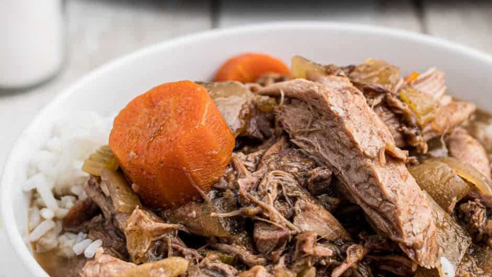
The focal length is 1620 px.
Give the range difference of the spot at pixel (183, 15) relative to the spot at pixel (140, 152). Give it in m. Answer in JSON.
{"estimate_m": 0.229}
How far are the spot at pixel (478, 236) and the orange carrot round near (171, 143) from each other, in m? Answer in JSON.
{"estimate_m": 0.087}
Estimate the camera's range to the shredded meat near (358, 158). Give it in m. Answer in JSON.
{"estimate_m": 0.423}
